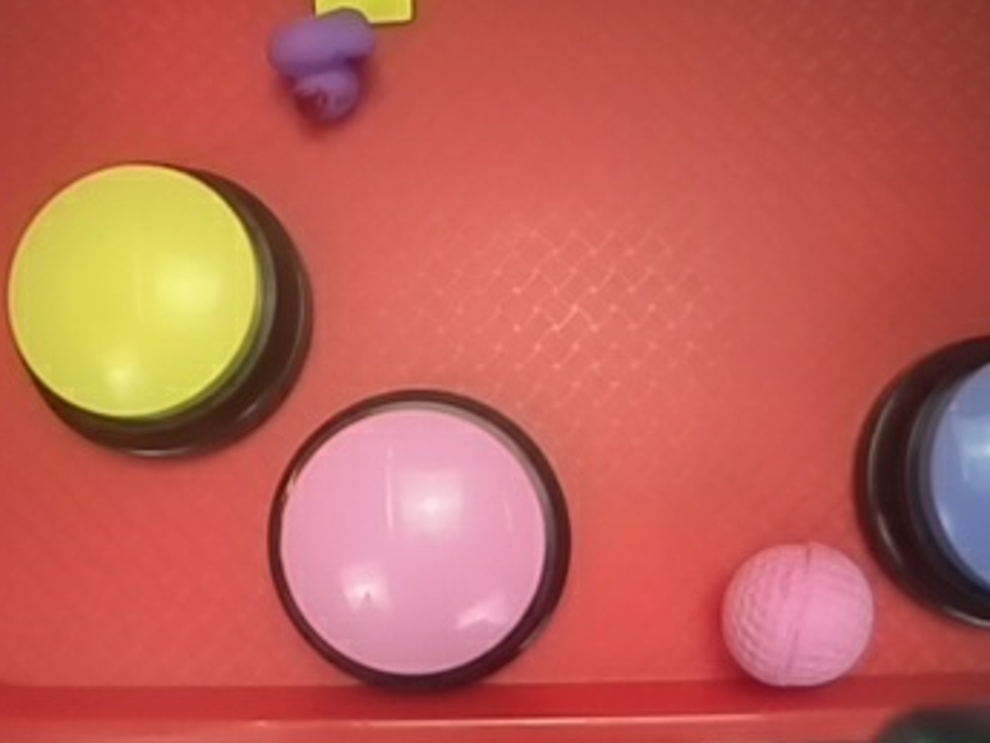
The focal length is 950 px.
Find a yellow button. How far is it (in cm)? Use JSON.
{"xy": [139, 308], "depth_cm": 24.5}
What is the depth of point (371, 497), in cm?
24.4
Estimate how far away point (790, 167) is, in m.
0.285
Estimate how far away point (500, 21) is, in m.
0.285
